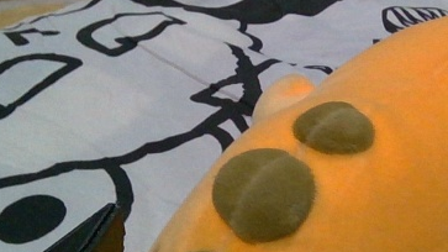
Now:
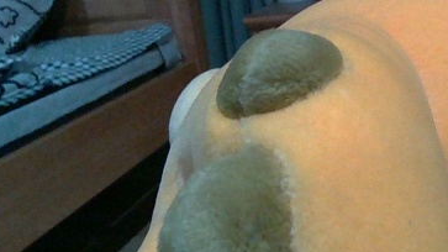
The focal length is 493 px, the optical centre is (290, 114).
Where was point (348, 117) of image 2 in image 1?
moved
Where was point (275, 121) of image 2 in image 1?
moved
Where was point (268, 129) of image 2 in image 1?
moved
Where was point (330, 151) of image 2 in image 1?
moved
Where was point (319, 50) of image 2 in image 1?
moved
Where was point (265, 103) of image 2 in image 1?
moved
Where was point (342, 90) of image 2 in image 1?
moved
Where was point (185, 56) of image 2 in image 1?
out of view
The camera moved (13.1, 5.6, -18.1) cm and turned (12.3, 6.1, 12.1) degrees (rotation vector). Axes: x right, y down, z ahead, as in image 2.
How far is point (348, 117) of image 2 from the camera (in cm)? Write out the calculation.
In image 1: it moved, so can't triangulate
Estimated depth ≈ 7.0 cm
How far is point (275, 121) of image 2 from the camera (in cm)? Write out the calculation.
In image 1: it moved, so can't triangulate
Estimated depth ≈ 7.0 cm
